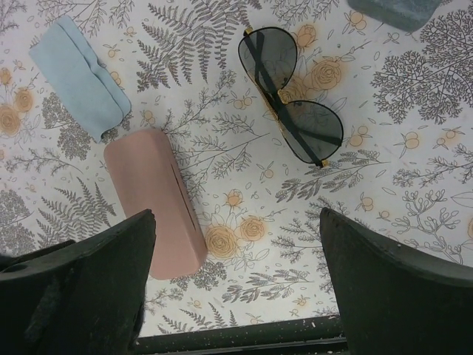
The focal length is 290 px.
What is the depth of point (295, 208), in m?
0.300
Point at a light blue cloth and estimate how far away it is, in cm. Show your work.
Pixel: (94, 100)
Edge pixels: (46, 32), (113, 126)
Apparent size = √((113 − 46)² + (126 − 32)²) = 115 px
True size ≈ 13.7 cm
Depth = focal length × true size ÷ apparent size = 290 × 13.7 ÷ 115 = 34.5 cm
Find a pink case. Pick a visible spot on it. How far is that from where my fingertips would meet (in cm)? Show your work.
Where the fingertips would meet: at (235, 218), depth ≈ 14.9 cm
Pink case: at (142, 166), depth ≈ 30.4 cm
Forward = object depth − fingertip depth = 30.4 − 14.9 = 15.5 cm
Right of the fingertips ≈ -10.0 cm
Down from the fingertips ≈ -3.5 cm
Distance = √(forward² + right² + down²) = √(15.5² + (-10.0)² + (-3.5)²) = 18.8 cm
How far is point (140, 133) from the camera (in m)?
0.299
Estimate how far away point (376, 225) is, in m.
0.281
